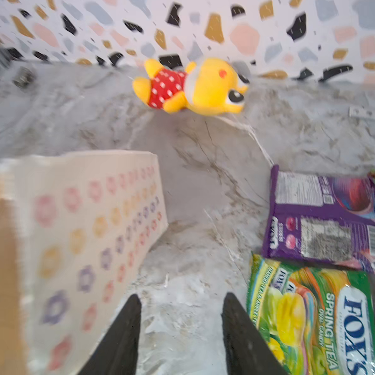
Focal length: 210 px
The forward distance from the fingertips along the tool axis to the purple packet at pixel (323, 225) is 17.1 centimeters.
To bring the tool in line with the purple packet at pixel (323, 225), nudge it right.
